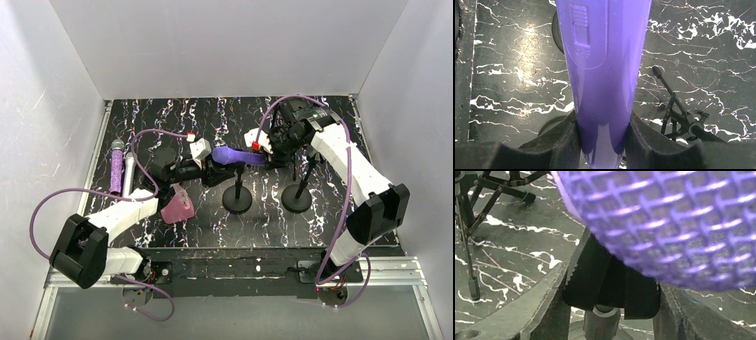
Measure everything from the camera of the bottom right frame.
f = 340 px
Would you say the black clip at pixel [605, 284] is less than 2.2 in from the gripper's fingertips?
yes
